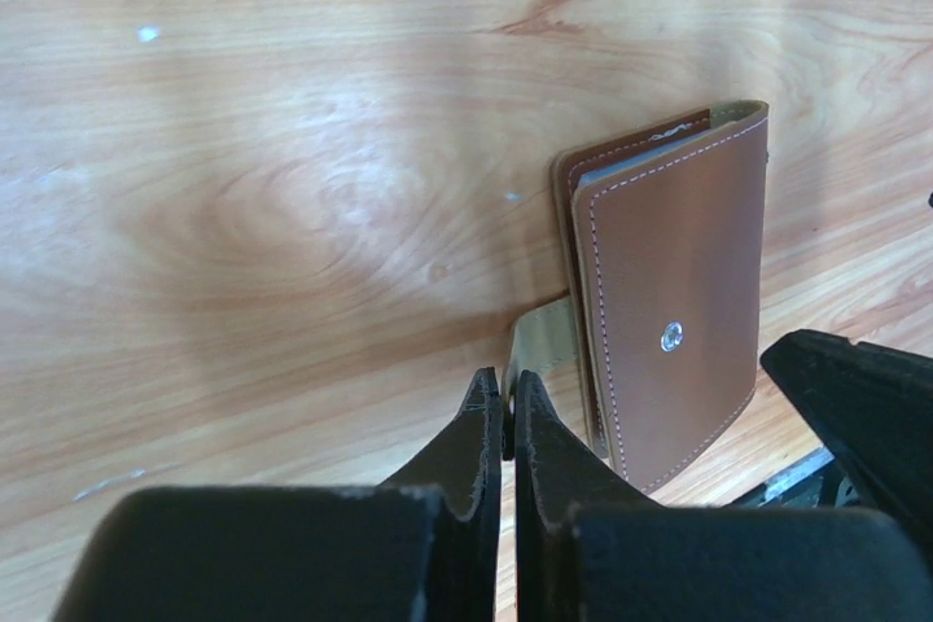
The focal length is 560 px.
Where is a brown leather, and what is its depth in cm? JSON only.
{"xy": [662, 223], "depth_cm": 14.6}
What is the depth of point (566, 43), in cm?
13.8
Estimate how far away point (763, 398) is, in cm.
24.3
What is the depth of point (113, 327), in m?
0.11
